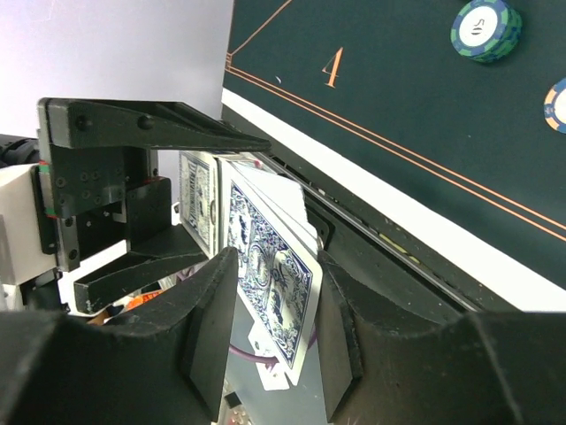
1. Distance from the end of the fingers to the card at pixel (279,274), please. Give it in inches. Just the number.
0.4
